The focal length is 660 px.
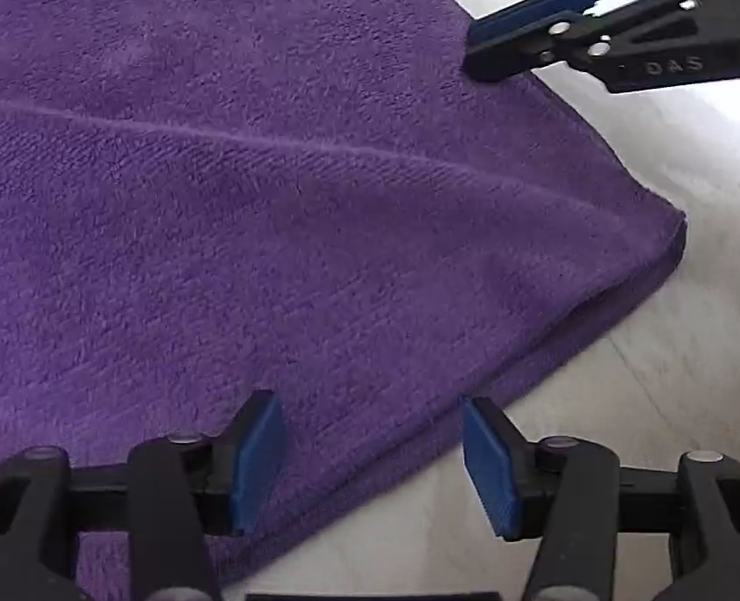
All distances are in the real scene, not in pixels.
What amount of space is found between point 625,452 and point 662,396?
0.030 m

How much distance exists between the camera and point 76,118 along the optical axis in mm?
190

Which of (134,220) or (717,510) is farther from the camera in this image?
(134,220)

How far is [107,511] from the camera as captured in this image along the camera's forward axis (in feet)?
0.317

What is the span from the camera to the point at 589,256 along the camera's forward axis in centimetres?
22.8

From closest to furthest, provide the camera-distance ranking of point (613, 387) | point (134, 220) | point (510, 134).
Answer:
point (134, 220) → point (613, 387) → point (510, 134)

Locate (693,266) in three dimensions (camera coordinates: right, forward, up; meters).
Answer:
(0.138, 0.254, 0.013)

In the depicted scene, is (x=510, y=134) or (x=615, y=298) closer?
(x=615, y=298)

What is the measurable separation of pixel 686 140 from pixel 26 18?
1.037ft

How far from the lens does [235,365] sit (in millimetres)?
167

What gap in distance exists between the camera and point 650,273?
0.239 meters

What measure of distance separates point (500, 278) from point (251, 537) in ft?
0.373

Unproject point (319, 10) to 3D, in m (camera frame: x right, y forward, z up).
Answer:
(-0.022, 0.260, 0.124)

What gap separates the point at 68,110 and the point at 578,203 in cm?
19.0

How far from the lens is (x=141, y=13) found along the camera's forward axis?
226mm

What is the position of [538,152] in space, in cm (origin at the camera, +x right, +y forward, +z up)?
(6.8, 25.4, 5.9)

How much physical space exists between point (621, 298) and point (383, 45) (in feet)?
0.464

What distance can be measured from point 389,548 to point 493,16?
0.198 meters

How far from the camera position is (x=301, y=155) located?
21.2 cm

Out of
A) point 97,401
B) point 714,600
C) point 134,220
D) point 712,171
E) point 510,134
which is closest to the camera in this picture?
point 714,600

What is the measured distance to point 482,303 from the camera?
20.2 cm

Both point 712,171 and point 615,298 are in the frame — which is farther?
point 712,171

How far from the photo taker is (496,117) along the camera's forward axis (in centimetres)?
25.9
